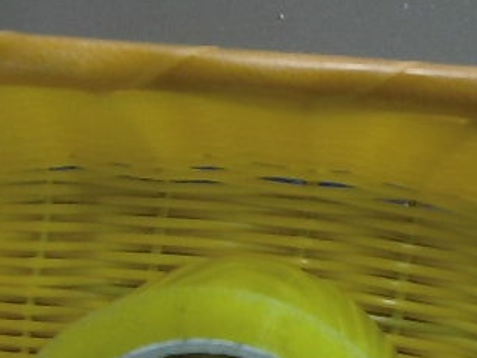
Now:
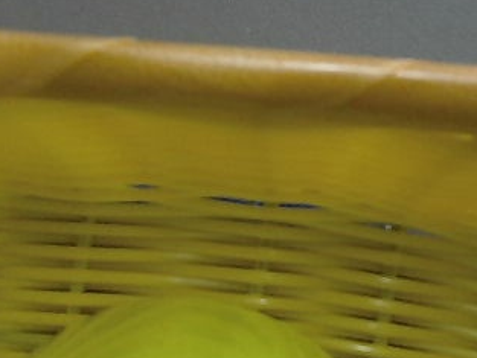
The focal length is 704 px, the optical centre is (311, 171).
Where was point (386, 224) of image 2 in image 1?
[404, 201]
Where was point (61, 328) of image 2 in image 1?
[143, 281]
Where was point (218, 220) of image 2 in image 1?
[269, 197]
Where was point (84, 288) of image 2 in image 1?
[162, 250]
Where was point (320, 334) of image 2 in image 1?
[351, 290]
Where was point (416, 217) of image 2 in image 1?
[428, 193]
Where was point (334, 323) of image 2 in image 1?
[362, 281]
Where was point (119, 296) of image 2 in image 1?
[190, 257]
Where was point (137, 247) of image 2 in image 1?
[205, 218]
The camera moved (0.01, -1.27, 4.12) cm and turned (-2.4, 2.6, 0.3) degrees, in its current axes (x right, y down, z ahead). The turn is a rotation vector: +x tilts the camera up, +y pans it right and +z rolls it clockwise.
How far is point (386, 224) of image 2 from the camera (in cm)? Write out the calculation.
In image 1: (404, 201)
Lens distortion: small
Without the rotation = (404, 201) rotated by (2.4, -2.6, -0.3) degrees = (372, 171)
Disparity in y = 171 − 224 = -53 px
Pixels from centre = 171 − 171 = 0 px
Depth = (focal length × move down − pixels from centre × move ahead) / disparity = (704 × (-1.27) − 0 × 4.12) / (-53) = (-894.08 − 0) / (-53) = -894.08 / (-53) = 16.9 cm
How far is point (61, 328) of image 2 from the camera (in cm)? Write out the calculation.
In image 1: (143, 281)
Lens distortion: small
Without the rotation = (143, 281) rotated by (2.4, -2.6, -0.3) degrees = (110, 253)
Disparity in y = 253 − 328 = -75 px
Pixels from centre = 253 − 171 = 82 px
Depth = (focal length × move down − pixels from centre × move ahead) / disparity = (704 × (-1.27) − 82 × 4.12) / (-75) = (-894.08 − 337.84) / (-75) = -1231.92 / (-75) = 16.4 cm
